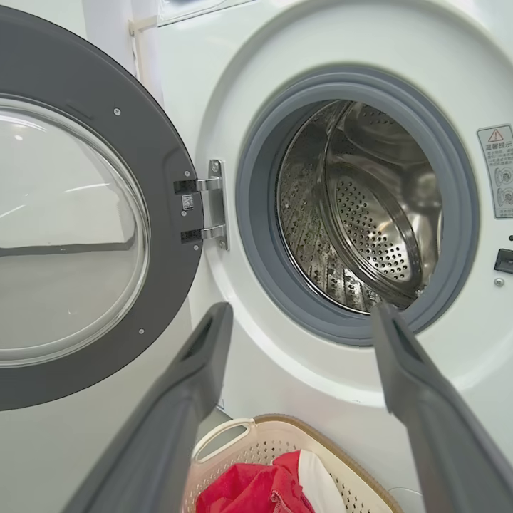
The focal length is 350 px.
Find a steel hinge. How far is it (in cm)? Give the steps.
Pixel: (213, 184)
Opposite edges: (209, 162), (214, 239)
Apparent size = √((214 - 209)² + (239 - 162)²) = 77 px
True size ≈ 11.7 cm
Depth = focal length · true size / apparent size = 350 · 11.7 / 77 = 53.2 cm
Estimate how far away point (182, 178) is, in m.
0.48
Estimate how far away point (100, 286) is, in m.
0.41
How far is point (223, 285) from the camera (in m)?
0.58
